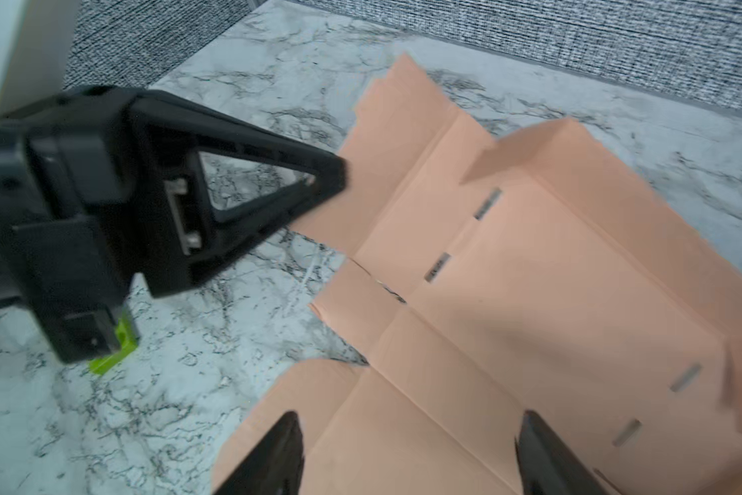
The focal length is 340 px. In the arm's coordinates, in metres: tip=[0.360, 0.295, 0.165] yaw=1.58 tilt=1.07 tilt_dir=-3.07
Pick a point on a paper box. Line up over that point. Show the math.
Paper box: pixel (544, 289)
Spot straight below the gripper: (433, 459)
Error right in the image ≈ 0.069 m
Error up in the image ≈ 0.071 m
Image right, in the arm's axes = (cos(yaw), sin(yaw)) = (cos(1.58), sin(1.58)) = (-0.009, 1.000)
Image up, in the arm's axes = (-sin(yaw), cos(yaw)) = (-1.000, -0.009)
Move = error right * image right + error up * image up = 0.069 * (-0.009, 1.000) + 0.071 * (-1.000, -0.009) = (-0.072, 0.068) m
Goal = tip + move = (0.360, 0.295) + (-0.072, 0.068) = (0.288, 0.363) m
Length of the move = sqrt((-0.072)^2 + 0.068^2) = 0.099 m
Already lined up (within 0.02 m)? 0.099 >= 0.02, so no
